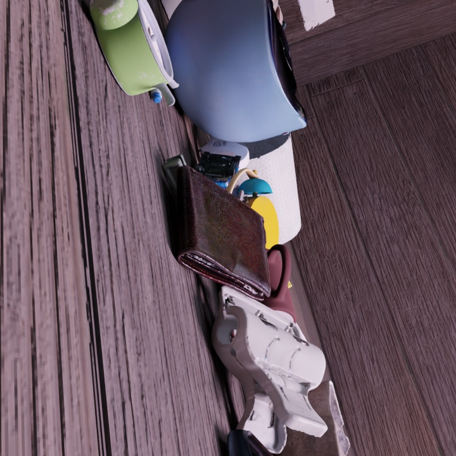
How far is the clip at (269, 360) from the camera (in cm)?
54.3
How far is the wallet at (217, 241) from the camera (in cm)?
55.6
